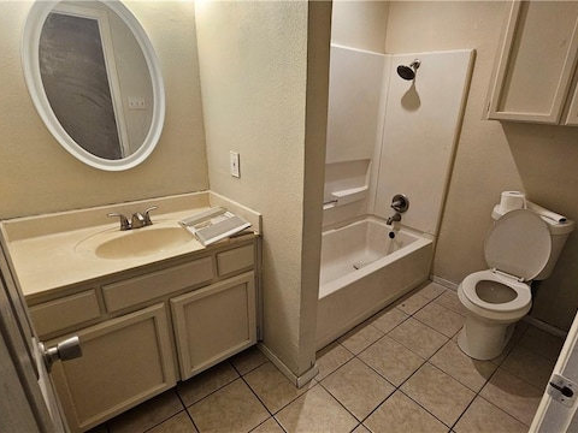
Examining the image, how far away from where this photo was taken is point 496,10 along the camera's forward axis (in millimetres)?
1780

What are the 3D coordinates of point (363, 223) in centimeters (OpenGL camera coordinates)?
(71, -6, -275)

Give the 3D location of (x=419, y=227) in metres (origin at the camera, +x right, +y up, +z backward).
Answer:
(1.12, -0.10, -2.44)

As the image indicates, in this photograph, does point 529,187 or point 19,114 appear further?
point 529,187

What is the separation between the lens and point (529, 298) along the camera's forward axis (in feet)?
5.17

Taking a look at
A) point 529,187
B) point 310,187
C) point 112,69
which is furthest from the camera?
point 529,187

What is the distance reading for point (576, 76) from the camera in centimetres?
134

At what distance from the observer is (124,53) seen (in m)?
1.51

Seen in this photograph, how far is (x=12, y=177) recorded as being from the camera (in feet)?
4.58

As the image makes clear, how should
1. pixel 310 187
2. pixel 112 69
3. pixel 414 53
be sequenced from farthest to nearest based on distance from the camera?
pixel 414 53 → pixel 112 69 → pixel 310 187

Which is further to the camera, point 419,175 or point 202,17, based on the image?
point 419,175

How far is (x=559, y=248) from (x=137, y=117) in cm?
247

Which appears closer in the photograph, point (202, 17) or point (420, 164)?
point (202, 17)

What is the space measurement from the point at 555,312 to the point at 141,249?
8.46 ft

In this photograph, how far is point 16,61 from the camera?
1.31 m

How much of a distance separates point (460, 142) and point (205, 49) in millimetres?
1805

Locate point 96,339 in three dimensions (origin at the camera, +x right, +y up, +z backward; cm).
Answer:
(-73, -47, -123)

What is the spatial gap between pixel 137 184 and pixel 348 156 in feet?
5.06

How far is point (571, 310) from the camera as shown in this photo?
1769 mm

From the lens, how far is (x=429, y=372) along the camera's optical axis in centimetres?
162

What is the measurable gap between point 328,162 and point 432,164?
824 millimetres

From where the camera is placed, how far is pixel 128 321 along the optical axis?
1277 mm

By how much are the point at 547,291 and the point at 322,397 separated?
1655mm
